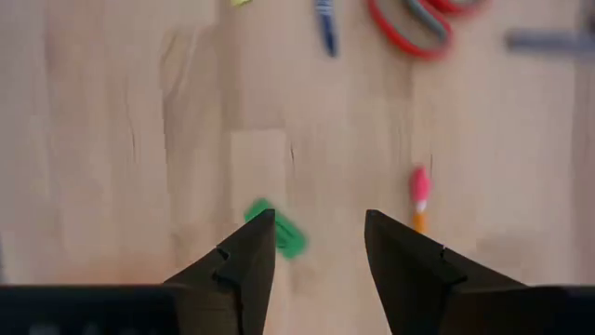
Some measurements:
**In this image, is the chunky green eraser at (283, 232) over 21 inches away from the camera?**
No.

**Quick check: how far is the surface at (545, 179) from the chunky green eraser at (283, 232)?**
7.5 inches.

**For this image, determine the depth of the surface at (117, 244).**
9.0 inches.

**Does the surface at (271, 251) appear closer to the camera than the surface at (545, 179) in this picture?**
Yes.

